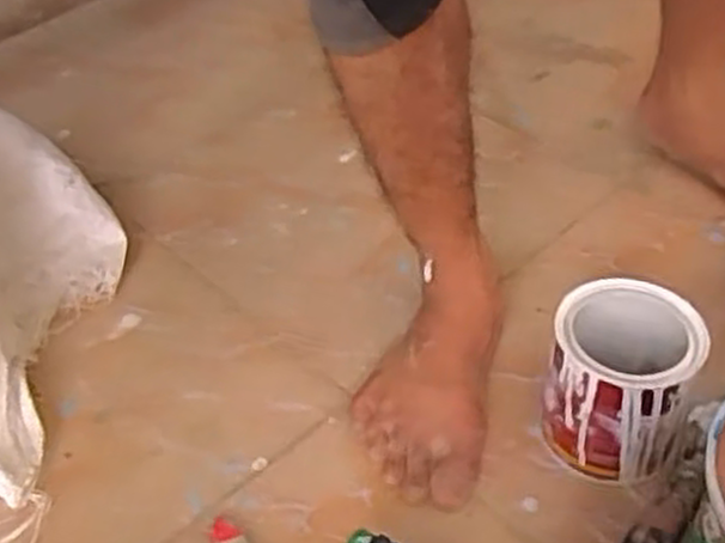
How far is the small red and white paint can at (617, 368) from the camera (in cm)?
72.2
